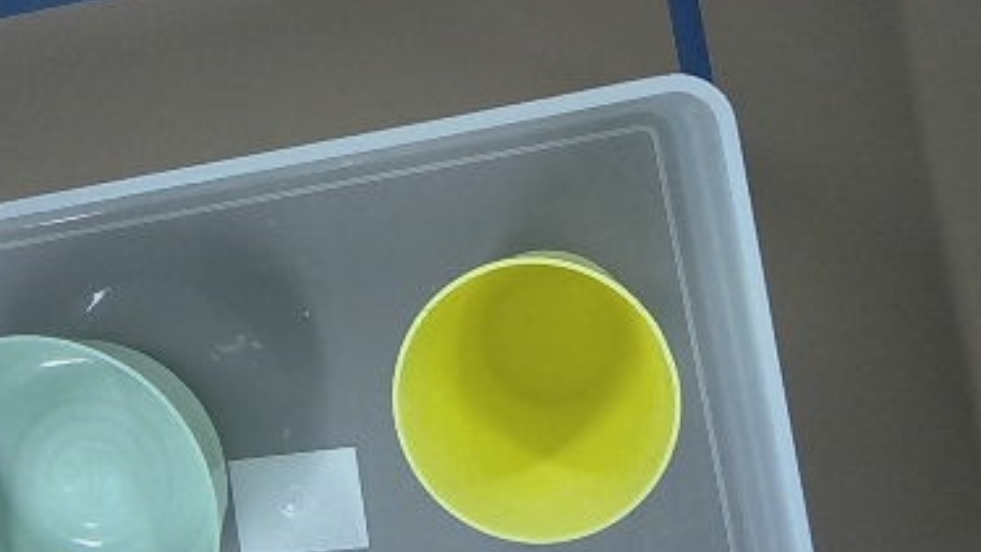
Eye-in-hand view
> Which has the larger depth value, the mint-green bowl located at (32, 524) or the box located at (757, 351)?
The mint-green bowl.
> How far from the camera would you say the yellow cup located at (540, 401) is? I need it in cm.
40.1 centimeters.
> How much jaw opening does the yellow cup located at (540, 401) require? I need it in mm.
78 millimeters.
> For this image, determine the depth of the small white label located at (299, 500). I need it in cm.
41.6 centimeters.
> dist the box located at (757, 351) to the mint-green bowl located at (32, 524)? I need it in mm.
267 millimeters.
